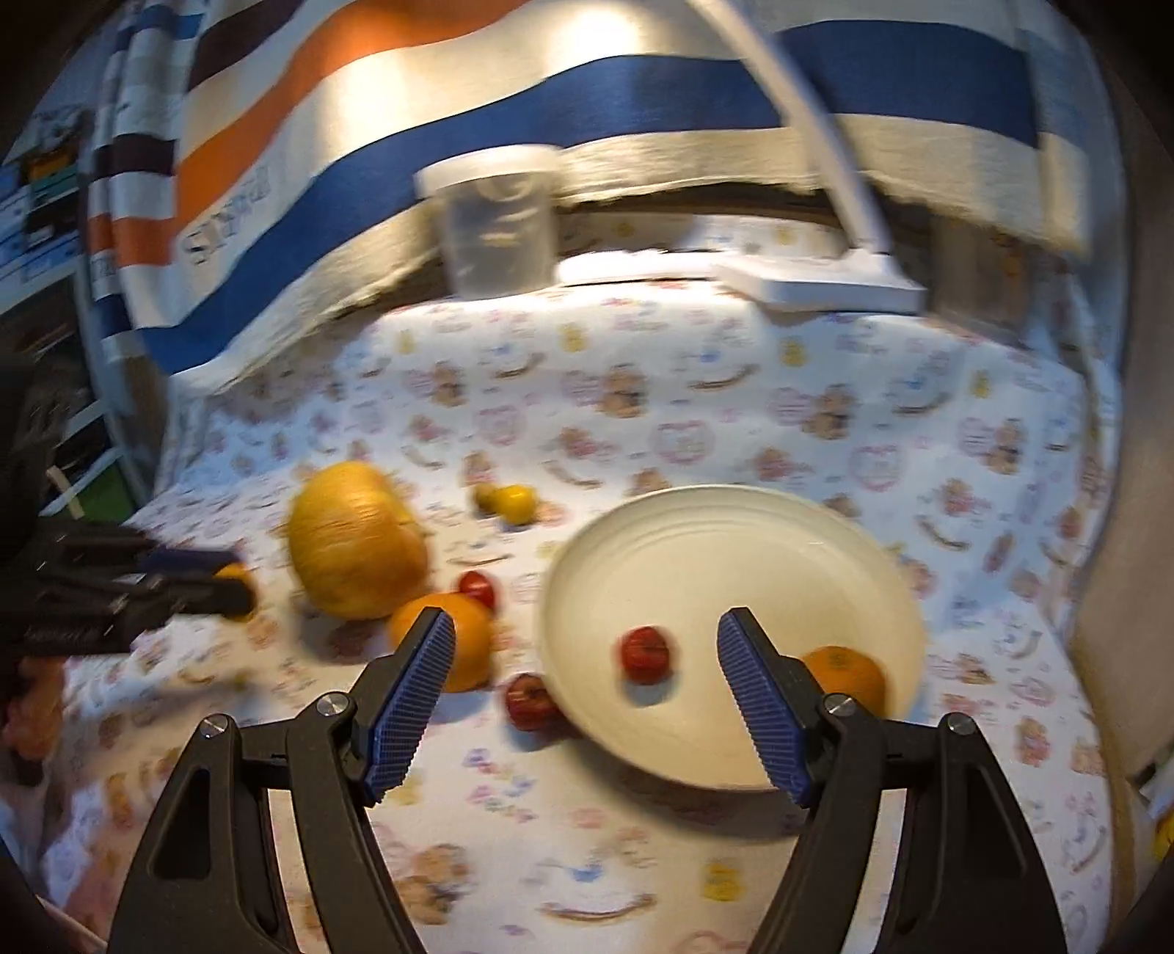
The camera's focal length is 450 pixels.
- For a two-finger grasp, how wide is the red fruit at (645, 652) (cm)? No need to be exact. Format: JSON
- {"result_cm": 2}
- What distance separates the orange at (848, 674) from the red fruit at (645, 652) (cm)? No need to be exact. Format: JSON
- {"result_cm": 8}
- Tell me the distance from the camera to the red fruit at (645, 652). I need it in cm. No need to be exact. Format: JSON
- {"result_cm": 18}
